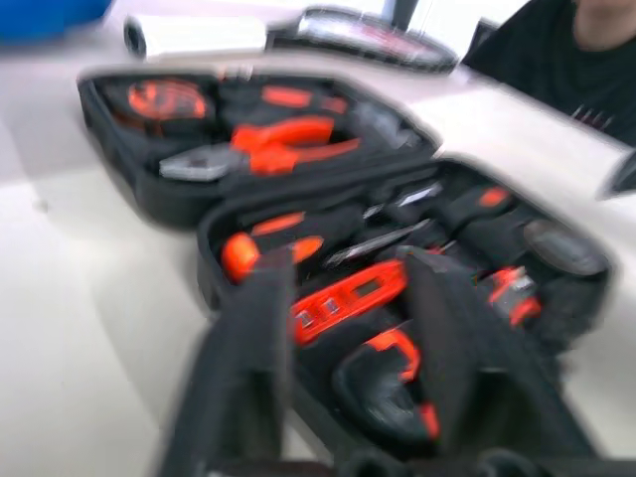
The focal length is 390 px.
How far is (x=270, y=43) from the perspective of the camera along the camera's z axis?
0.414 metres

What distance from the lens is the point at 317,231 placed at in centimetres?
18.7

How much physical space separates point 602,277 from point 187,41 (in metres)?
0.348

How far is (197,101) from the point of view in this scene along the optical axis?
0.778 ft

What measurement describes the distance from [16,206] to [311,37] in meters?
0.392

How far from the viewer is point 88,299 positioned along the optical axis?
14.3cm

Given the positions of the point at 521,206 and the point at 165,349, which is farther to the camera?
the point at 521,206

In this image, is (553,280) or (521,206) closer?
(553,280)

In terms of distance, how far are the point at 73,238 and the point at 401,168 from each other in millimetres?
187

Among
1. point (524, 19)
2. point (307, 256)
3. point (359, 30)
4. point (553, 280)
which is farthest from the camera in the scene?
point (524, 19)

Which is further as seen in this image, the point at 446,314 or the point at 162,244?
the point at 162,244

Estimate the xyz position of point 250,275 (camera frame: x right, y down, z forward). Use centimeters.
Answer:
(-1.4, 0.7, 8.1)

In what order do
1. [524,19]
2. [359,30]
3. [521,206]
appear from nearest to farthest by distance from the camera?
[521,206]
[359,30]
[524,19]

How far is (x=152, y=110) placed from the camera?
0.213m

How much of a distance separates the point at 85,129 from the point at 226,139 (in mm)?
76

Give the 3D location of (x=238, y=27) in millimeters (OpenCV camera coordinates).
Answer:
(-75, -205, 373)

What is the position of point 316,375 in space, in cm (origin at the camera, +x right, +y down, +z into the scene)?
(0.0, 4.4, 12.9)

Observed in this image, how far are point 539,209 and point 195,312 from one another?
9.66 inches

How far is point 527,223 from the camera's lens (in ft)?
0.852

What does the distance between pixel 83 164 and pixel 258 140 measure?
0.090 meters

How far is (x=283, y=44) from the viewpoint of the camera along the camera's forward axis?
1.420 ft

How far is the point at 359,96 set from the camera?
1.108 ft

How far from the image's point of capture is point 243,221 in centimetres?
17.6
